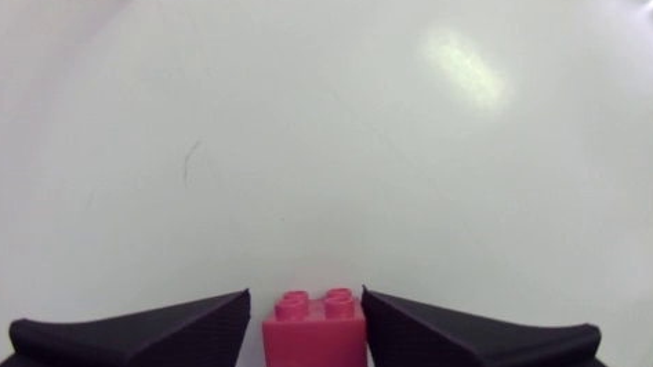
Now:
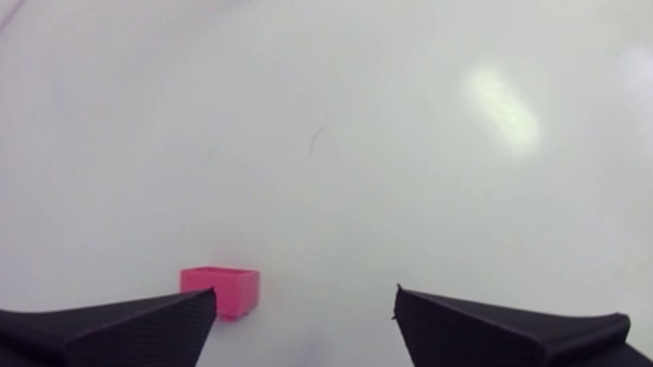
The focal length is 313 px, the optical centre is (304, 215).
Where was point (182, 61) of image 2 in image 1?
[62, 97]
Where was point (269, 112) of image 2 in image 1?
[139, 138]
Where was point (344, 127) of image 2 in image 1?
[221, 138]
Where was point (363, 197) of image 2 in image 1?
[255, 227]
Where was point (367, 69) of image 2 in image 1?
[247, 55]
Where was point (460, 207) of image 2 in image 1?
[392, 217]
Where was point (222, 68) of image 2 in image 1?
[94, 96]
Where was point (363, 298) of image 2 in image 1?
hidden
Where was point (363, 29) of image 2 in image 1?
[241, 7]
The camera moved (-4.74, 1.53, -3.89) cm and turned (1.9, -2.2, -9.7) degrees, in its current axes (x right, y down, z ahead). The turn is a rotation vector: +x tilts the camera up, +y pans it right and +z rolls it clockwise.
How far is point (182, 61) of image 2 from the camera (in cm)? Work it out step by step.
In image 1: (62, 97)
Lens distortion: too large to triangulate
Depth ≈ 19.1 cm
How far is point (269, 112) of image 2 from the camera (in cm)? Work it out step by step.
In image 1: (139, 138)
Lens distortion: too large to triangulate
Depth ≈ 17.7 cm
